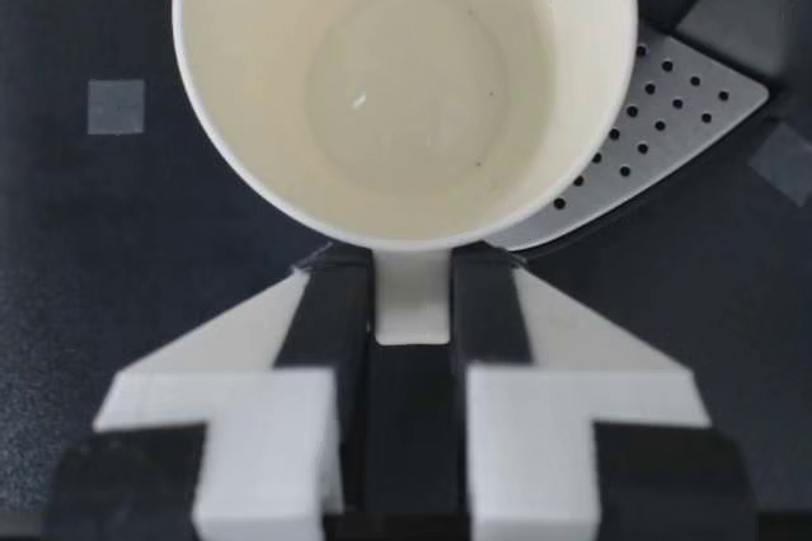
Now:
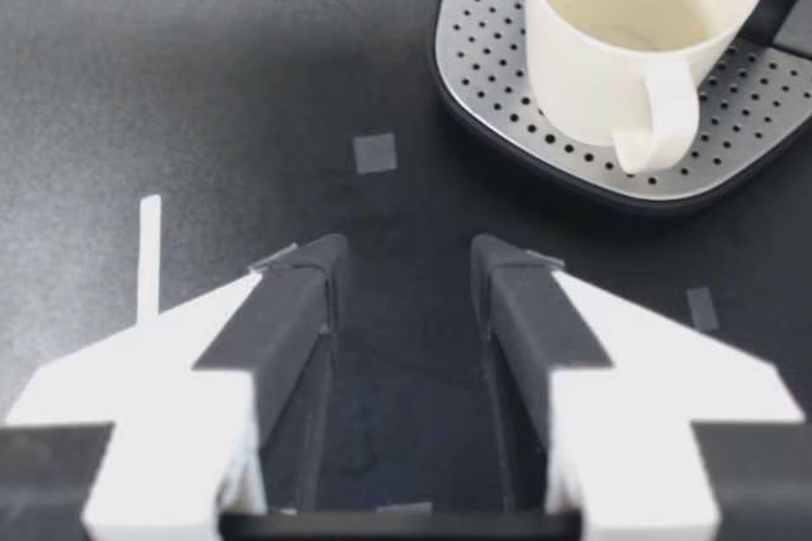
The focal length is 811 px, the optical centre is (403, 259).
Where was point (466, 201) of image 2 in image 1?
[232, 193]
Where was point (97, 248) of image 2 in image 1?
out of view
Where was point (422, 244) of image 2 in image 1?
[164, 249]
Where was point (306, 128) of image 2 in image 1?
[24, 59]
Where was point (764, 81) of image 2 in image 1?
[650, 85]
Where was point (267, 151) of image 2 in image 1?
out of view
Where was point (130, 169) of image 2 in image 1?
out of view
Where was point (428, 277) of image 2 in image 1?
[167, 297]
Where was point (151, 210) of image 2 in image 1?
out of view
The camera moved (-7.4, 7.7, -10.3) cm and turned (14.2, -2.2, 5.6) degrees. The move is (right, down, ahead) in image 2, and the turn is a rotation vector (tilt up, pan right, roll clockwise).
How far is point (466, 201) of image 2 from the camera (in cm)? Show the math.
Match in image 1: (232, 193)
Lens distortion: small
Corrected for the turn = (232, 193) rotated by (-14.2, 2.2, -5.6) degrees = (267, 411)
Disparity in y = 411 - 201 = 210 px
Pixels from centre = 411 - 259 = 152 px
Depth = (focal length × move down - pixels from centre × move ahead) / disparity = (811 × 7.7 - 152 × (-10.3)) / 210 = (6244.7 - (-1565.6)) / 210 = 7810.3 / 210 = 37.2 cm
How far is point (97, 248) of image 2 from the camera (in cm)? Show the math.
Match in image 1: out of view, so can't triangulate
Estimated depth ≈ 37.5 cm
